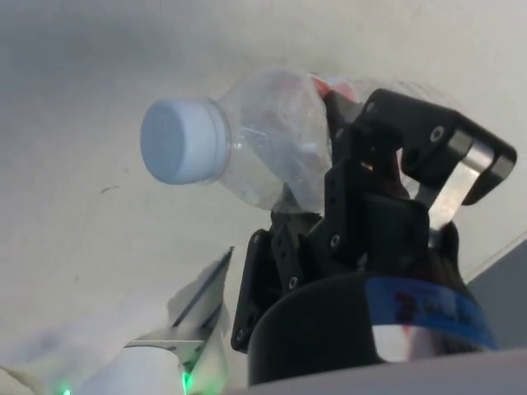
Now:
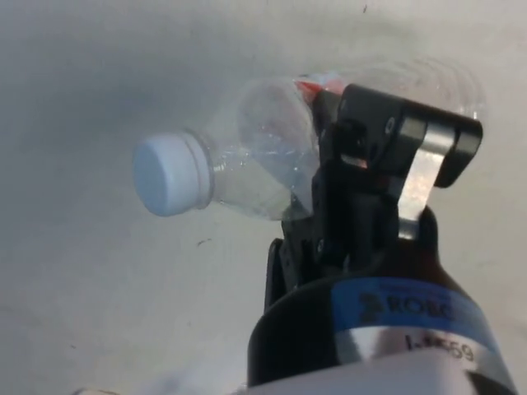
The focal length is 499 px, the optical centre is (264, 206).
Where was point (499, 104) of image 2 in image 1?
[425, 73]
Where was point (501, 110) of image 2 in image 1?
[425, 79]
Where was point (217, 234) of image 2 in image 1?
[127, 182]
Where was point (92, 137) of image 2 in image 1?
out of view
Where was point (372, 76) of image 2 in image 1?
[323, 26]
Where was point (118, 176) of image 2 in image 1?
[15, 104]
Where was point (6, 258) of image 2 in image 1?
out of view
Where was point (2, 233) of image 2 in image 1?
out of view
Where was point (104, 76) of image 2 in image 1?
out of view
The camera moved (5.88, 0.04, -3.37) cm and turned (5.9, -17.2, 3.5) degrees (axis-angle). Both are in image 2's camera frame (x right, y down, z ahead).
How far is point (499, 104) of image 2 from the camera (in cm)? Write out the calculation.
Match in image 1: (425, 73)
Lens distortion: small
Corrected for the turn = (425, 73) rotated by (-5.9, 17.2, -3.5) degrees = (599, 95)
Shift in x = 599 - 499 = 100 px
Pixels from centre = 599 - 264 = 335 px
Depth = (focal length * move right - pixels from centre * move ahead) / shift = (499 * 5.88 - 335 * (-3.37)) / 100 = (2934.12 - (-1128.95)) / 100 = 4063.07 / 100 = 40.6 cm
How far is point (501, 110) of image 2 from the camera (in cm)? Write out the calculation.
Match in image 1: (425, 79)
Lens distortion: small
Corrected for the turn = (425, 79) rotated by (-5.9, 17.2, -3.5) degrees = (600, 102)
Shift in x = 600 - 501 = 99 px
Pixels from centre = 600 - 264 = 336 px
Depth = (focal length * move right - pixels from centre * move ahead) / shift = (499 * 5.88 - 336 * (-3.37)) / 99 = (2934.12 - (-1132.32)) / 99 = 4066.44 / 99 = 41.1 cm
